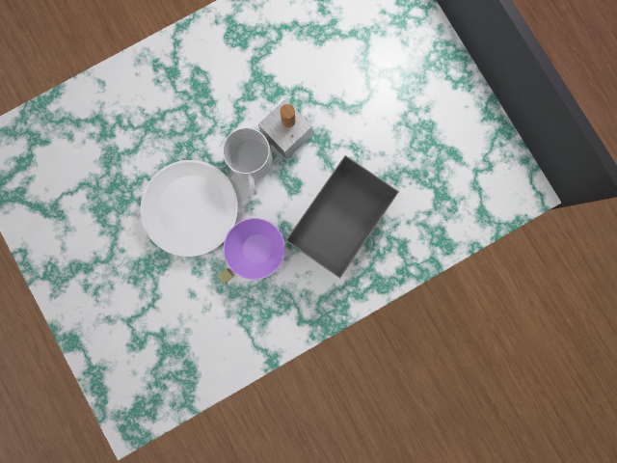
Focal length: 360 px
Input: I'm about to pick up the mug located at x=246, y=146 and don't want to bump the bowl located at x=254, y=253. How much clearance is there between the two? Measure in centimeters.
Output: 5cm.
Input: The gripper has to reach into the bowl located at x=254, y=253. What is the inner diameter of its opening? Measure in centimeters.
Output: 12cm.
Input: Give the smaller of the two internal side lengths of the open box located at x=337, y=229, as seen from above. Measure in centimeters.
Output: 12cm.
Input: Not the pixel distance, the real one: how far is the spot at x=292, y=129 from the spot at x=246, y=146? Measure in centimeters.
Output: 11cm.
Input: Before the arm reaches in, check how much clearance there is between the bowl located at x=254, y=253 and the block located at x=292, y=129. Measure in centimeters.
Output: 14cm.
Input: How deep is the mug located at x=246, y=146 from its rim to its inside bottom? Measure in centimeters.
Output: 7cm.
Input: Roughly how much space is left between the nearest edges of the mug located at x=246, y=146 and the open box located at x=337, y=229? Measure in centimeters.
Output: 10cm.
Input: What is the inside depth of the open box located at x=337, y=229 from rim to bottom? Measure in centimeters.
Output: 8cm.
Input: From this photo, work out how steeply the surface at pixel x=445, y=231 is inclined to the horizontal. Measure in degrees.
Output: 0 degrees.
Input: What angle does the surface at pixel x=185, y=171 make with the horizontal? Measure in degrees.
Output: 34 degrees.
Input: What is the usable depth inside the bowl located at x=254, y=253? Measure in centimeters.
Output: 4cm.
